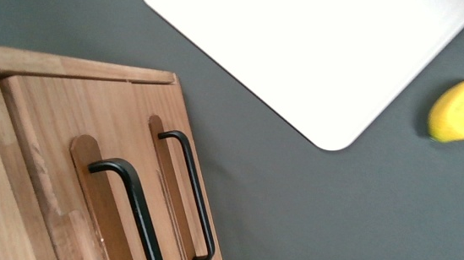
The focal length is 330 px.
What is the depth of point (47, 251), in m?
0.198
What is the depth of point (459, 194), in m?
0.443
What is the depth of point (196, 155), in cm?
50.8
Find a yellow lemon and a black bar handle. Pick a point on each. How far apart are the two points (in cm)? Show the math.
Yellow lemon: pixel (461, 113), depth ≈ 38.6 cm
Black bar handle: pixel (122, 168), depth ≈ 22.9 cm
Difference across the image ≈ 36.1 cm
Depth difference = 38.6 − 22.9 = 15.7 cm
Straight-line distance = √(difference across the image² + depth difference²) = √(36.1² + 15.7²) = 39.4 cm
